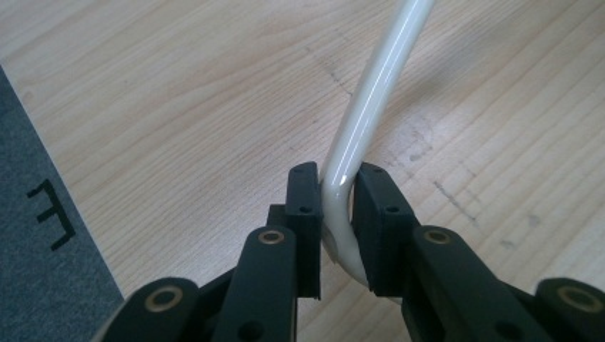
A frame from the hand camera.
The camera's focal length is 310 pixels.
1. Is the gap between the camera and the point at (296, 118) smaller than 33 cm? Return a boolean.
True
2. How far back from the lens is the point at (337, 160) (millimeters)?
92 mm.
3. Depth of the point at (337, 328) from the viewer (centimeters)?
12.7 cm.
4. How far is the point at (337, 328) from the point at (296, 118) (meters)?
0.100 m.
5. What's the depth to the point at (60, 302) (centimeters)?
81.7 cm.
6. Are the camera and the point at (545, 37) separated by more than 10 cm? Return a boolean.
True
